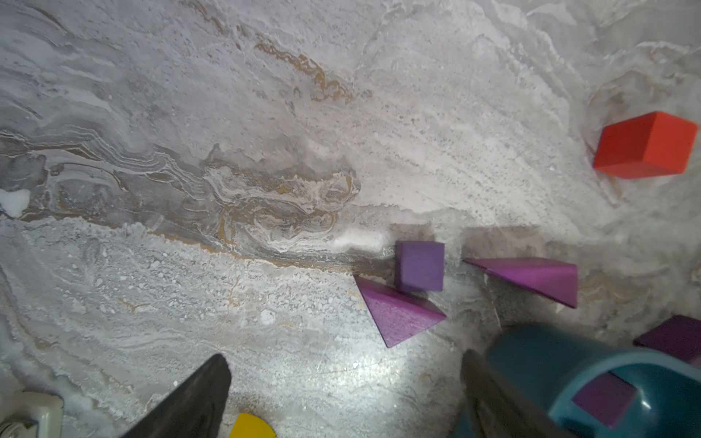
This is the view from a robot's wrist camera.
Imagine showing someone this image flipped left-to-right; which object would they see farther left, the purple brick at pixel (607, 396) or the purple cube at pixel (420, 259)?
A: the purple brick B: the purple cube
A: the purple brick
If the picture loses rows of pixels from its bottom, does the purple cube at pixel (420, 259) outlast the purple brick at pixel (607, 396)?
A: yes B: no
A: yes
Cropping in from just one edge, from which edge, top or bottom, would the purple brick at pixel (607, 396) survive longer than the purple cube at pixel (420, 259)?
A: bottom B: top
B: top
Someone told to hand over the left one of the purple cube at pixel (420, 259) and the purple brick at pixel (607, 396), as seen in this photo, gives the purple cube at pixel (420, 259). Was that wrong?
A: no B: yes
A: no
